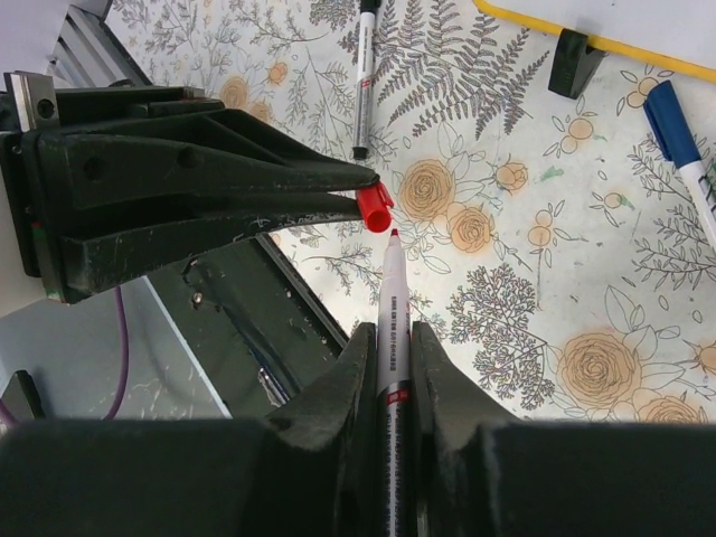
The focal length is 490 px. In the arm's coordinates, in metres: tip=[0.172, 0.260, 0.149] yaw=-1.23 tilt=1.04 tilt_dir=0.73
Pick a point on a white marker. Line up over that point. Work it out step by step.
White marker: pixel (394, 386)
Spot straight below the gripper: (539, 317)
Gap right in the image ≈ 0.021 m (measured in the arm's xy plane; from this camera angle, the point appears left of the landing spot)
Gap up in the image ≈ -0.010 m
Image right, in the arm's axes = (cos(yaw), sin(yaw)) = (cos(-1.23), sin(-1.23)) = (0.334, -0.942)
Image up, in the arm's axes = (-sin(yaw), cos(yaw)) = (0.942, 0.334)
Move = gap right · image right + gap up · image up = 0.021 · (0.334, -0.942) + (-0.010) · (0.942, 0.334) = (-0.002, -0.023) m
Goal = tip + move = (0.172, 0.260) + (-0.002, -0.023) = (0.170, 0.237) m
Length of the move = √((-0.002)² + (-0.023)²) = 0.023 m
Lined up before the move (within 0.02 m)? 0.023 ≥ 0.02, so no
